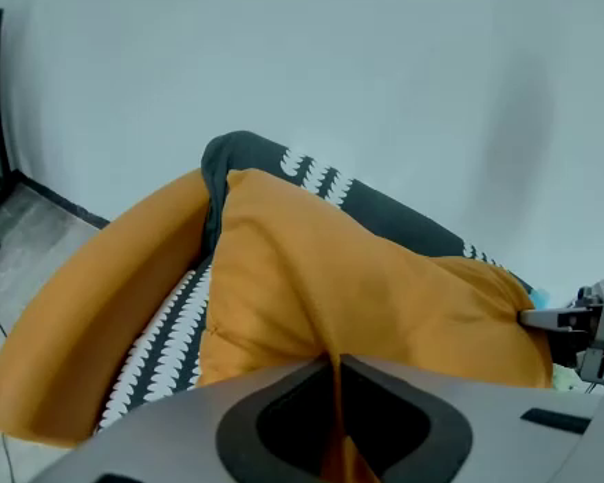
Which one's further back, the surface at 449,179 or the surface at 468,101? My answer is the surface at 449,179.
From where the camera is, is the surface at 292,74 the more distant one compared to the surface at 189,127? no
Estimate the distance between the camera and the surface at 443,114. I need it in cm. It's 39.3 cm away.
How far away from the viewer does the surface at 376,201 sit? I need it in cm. Roughly 51.0 cm from the viewpoint.
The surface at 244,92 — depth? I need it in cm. It's about 44.1 cm away.
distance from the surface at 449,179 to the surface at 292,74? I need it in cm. They're about 47.6 cm apart.
